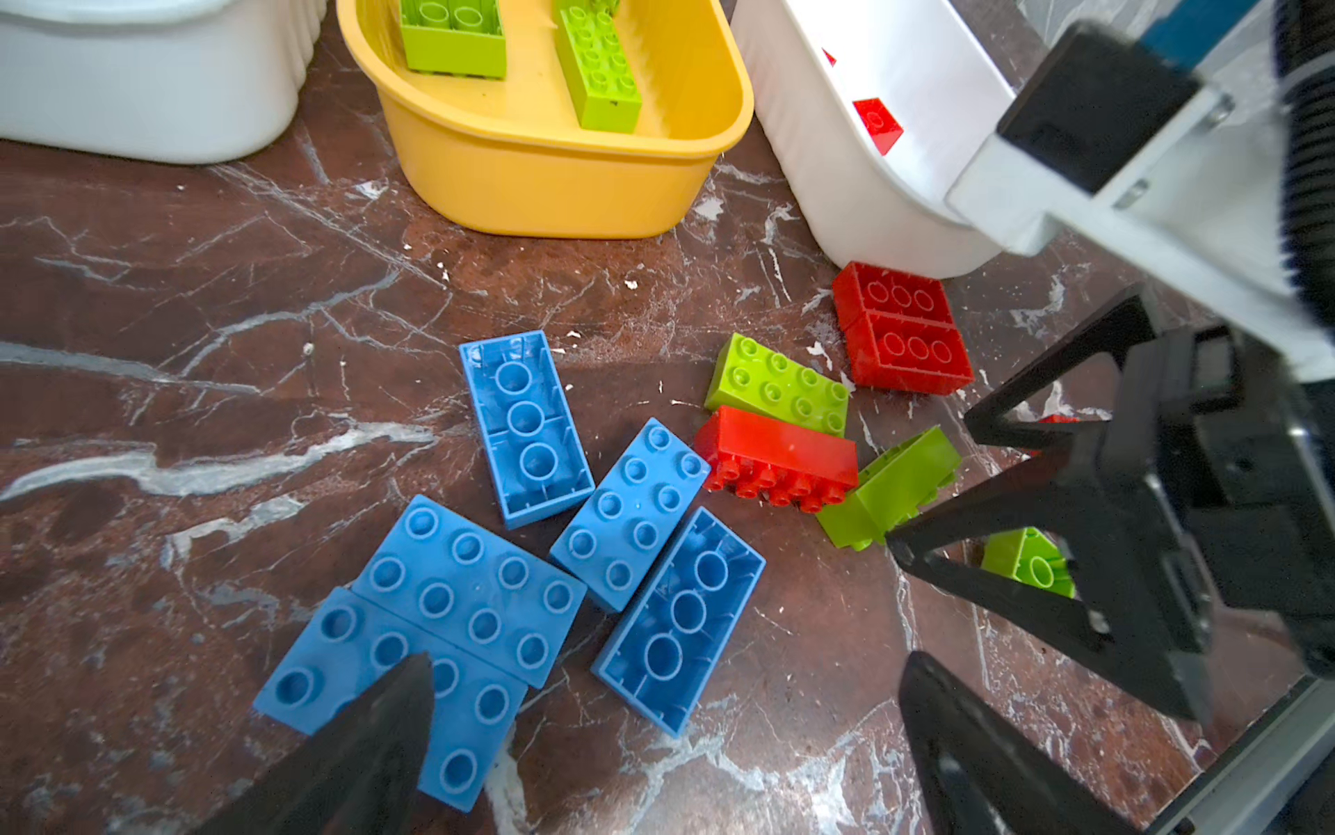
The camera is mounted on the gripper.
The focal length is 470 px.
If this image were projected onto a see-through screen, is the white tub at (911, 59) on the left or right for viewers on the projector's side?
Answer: Right
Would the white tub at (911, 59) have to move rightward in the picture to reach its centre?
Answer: No
